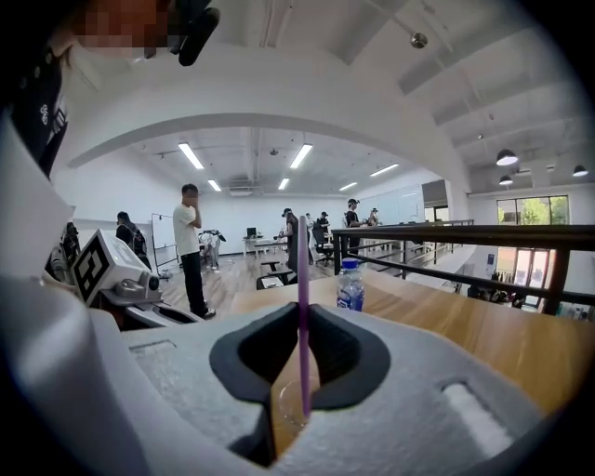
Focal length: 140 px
Operator: Estimate the distance that separates the spot at column 330, row 285 and the spot at column 331, row 207. (Unit: centimetres) Number only.
Robot: 549
Operator: Estimate the distance that separates the spot at column 194, row 133 and the spot at column 218, row 209. (Unit: centimetres) Number only.
Robot: 336
Operator: Estimate the distance that separates the spot at column 246, row 190 and the spot at column 249, row 266. (Unit: centimetres) Number only.
Robot: 324
Operator: Depth of the spot at column 331, row 207 from the viewer, in centimetres? Number only.
Robot: 586
Operator: How far is the spot at column 286, row 272 from me, looking through this camera, in centimetres? Number only.
Robot: 135
Operator: Which lies at a shorter distance from the camera: the spot at column 249, row 266 or the spot at column 218, row 209?
Robot: spot at column 249, row 266
Operator: Work out how far the spot at column 330, row 285 is from the camera's viewpoint. (Unit: centimetres) Number only.
Robot: 69
